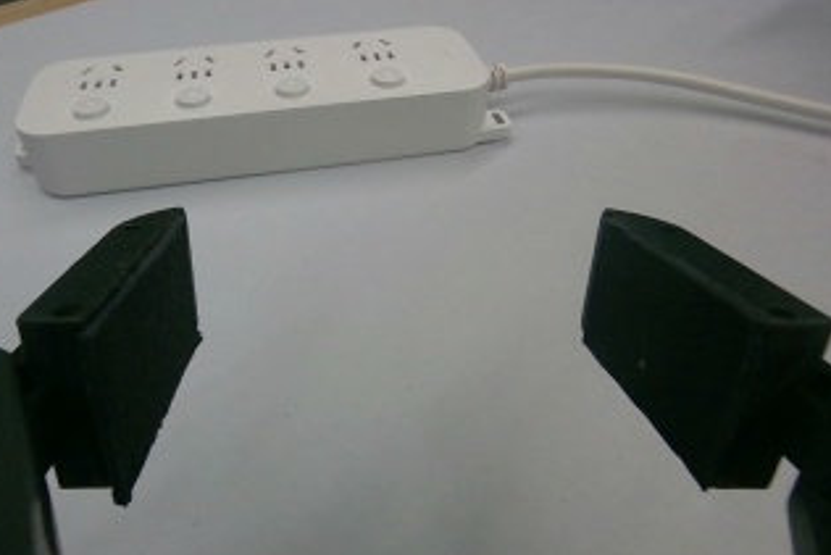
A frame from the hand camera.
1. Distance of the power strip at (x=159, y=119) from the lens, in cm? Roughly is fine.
About 23 cm
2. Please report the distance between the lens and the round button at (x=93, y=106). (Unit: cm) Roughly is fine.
About 23 cm
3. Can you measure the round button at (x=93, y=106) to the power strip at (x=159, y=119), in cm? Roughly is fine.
About 3 cm
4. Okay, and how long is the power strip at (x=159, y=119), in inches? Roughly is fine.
About 8 in
